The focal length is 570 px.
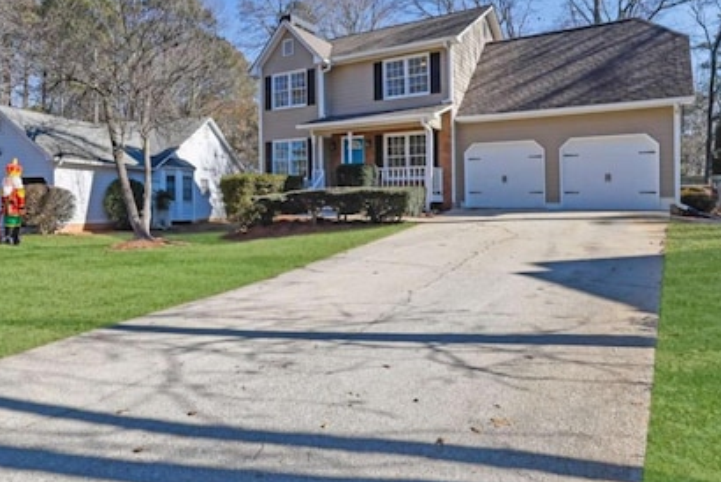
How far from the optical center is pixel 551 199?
18.0 m

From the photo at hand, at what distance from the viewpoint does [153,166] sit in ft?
73.1

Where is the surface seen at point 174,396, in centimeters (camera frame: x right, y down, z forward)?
(-138, 115, 418)

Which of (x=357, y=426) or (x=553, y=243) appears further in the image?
(x=553, y=243)

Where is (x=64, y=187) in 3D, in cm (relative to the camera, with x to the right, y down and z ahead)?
(-1071, -194, 1949)

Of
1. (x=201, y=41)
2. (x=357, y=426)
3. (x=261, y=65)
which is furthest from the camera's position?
(x=261, y=65)

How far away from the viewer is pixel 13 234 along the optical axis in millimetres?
15166

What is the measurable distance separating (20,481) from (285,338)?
9.37 ft

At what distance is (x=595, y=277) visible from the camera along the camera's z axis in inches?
317

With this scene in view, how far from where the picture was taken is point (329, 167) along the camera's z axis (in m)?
21.0

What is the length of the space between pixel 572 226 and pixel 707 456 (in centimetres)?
1059

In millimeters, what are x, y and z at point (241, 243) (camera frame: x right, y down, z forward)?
(-2957, 48, 13825)

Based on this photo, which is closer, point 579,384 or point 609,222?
point 579,384

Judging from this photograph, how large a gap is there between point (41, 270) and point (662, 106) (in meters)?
16.2

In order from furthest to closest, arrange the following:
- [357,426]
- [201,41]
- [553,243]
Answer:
[201,41], [553,243], [357,426]

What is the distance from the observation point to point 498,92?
19320 millimetres

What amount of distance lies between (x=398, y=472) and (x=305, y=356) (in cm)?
208

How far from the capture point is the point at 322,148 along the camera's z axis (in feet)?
67.8

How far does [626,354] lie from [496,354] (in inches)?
41.0

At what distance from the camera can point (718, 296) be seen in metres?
6.61

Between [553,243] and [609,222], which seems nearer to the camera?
[553,243]

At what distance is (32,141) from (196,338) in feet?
57.2

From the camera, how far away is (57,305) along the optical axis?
7.10 m
